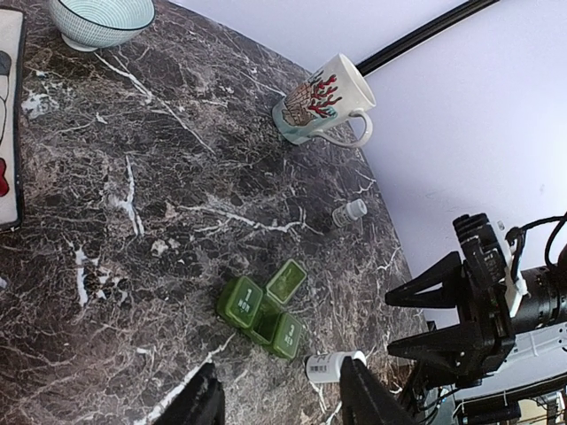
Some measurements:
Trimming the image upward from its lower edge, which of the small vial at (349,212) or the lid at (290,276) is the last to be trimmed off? The small vial
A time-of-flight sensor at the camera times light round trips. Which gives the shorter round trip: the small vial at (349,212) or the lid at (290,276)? The lid
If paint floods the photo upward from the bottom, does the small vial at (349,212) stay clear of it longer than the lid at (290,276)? Yes
